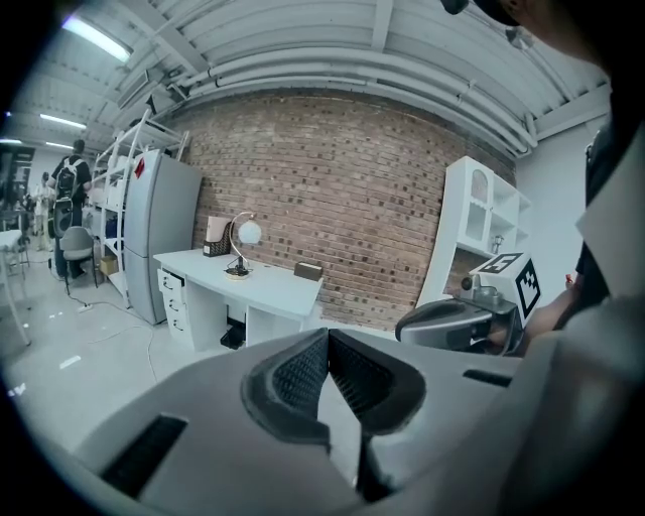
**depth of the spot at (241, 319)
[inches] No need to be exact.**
53 inches

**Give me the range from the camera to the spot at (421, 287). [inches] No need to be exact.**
46 inches

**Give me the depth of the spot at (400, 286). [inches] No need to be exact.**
47 inches

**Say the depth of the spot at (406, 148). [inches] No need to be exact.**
41 inches

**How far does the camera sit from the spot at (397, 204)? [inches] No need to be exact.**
44 inches

